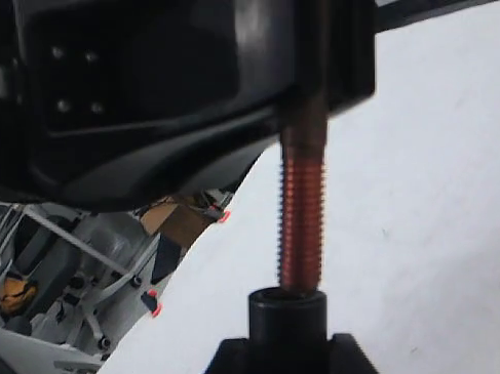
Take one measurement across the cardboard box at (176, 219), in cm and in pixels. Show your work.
Physical size ≈ 16.8 cm
Endpoints: (169, 238), (183, 205)
Size in the image = sqrt((183 - 169)^2 + (238 - 205)^2) = 36 px
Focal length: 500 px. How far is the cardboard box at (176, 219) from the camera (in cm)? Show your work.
Distance from the camera = focal length * physical size / size in the image = 500 * 16.8 / 36 = 233.3 cm
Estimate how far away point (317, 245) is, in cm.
10.8
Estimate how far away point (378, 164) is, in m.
0.507
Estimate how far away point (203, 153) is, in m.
0.119
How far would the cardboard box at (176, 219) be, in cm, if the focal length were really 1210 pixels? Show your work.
Distance from the camera = focal length * physical size / size in the image = 1210 * 16.8 / 36 = 564.7 cm
